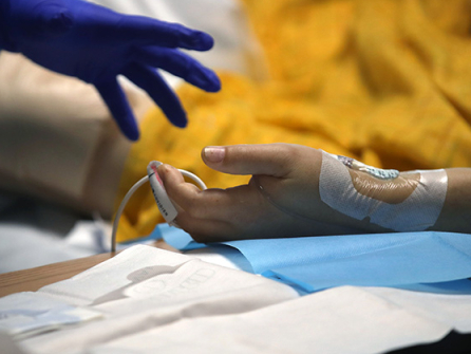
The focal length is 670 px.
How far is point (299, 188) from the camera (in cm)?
60.1
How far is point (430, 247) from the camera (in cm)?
58.1
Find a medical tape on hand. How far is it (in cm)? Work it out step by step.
Location: (376, 208)
Edges: (319, 182), (441, 208)
Size in pixels = √((441 − 319)² + (208 − 182)²) = 125 px
True size ≈ 11.5 cm
Distance from the camera = focal length × true size / size in pixels = 670 × 11.5 / 125 = 61.6 cm
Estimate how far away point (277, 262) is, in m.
0.567
